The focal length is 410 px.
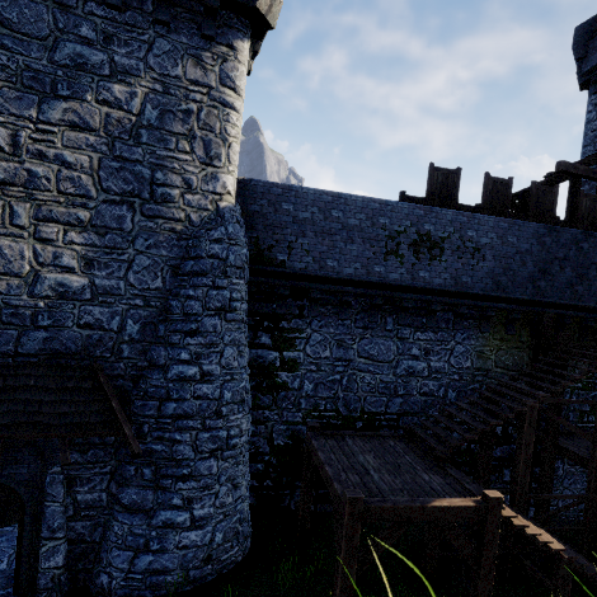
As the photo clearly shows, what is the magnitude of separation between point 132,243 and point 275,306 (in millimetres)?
4580

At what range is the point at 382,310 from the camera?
43.0 ft

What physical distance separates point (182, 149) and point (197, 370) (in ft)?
17.1

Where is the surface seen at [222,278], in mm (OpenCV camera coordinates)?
(-1823, -468, 9996)

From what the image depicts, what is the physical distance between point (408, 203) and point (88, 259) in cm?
902

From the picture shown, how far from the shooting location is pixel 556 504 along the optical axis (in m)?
14.4

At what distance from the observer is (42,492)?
30.3ft

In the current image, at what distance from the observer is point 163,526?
30.3 ft

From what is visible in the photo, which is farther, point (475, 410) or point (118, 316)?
point (475, 410)

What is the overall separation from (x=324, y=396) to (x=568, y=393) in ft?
29.9

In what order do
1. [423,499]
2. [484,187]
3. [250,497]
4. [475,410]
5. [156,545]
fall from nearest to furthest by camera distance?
1. [423,499]
2. [156,545]
3. [475,410]
4. [250,497]
5. [484,187]

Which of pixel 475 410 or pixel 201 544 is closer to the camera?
pixel 201 544

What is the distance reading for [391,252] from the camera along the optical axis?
12.6 meters

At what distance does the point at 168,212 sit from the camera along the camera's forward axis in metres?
9.77

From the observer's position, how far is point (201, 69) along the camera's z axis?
32.3 ft

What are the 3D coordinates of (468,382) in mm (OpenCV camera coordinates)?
(5847, 2917, 13687)

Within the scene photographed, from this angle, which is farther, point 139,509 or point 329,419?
point 329,419

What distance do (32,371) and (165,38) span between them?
313 inches

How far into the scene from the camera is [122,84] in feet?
30.6

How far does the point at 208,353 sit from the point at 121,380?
2086mm

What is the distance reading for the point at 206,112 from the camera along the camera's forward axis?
993 cm

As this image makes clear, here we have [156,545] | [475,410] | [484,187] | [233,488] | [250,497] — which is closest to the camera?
[156,545]

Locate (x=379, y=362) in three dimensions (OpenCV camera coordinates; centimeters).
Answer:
(266, 211, 1316)
